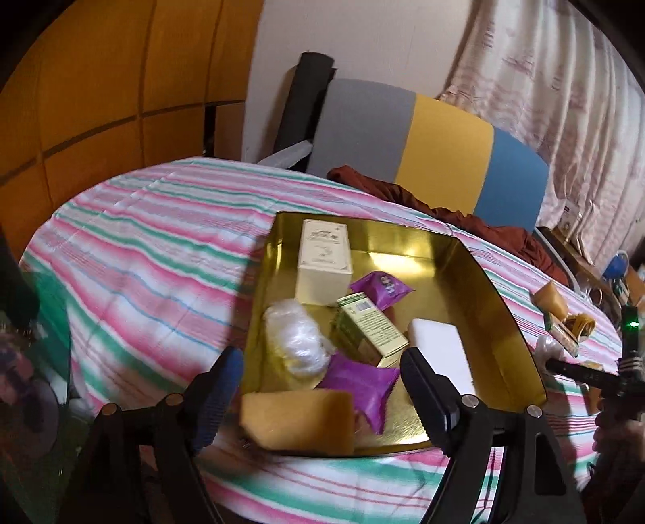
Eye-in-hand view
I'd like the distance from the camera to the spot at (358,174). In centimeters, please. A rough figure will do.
Approximately 60 cm.
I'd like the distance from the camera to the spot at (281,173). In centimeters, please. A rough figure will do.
Approximately 55 cm.
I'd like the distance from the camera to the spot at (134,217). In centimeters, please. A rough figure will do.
Approximately 34 cm.
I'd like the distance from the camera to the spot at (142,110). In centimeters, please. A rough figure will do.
Approximately 51 cm.
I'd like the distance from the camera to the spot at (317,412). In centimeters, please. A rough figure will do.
Approximately 12 cm.
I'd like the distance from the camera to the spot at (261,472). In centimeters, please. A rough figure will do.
Approximately 13 cm.
